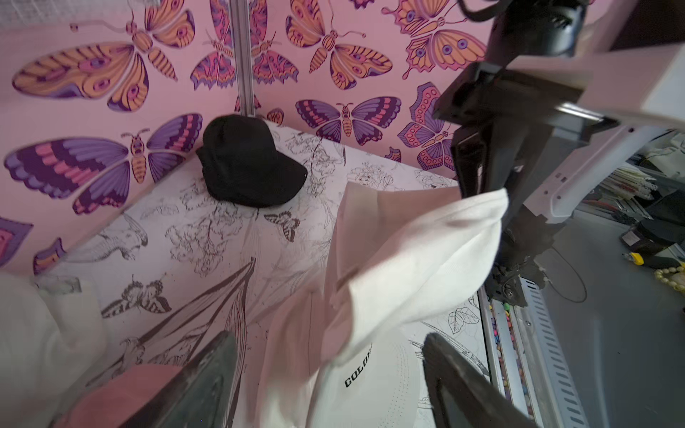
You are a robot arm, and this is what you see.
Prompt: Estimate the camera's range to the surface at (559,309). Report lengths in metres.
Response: Roughly 0.469 m from the viewpoint.

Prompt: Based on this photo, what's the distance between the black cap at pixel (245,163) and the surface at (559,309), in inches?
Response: I get 26.6 in.

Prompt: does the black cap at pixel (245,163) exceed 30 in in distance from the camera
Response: No

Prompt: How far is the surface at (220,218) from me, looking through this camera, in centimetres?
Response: That's 49.9 cm.

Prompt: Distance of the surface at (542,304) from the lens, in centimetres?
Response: 47.0 cm or so.

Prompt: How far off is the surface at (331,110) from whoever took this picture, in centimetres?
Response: Close to 75.9 cm.

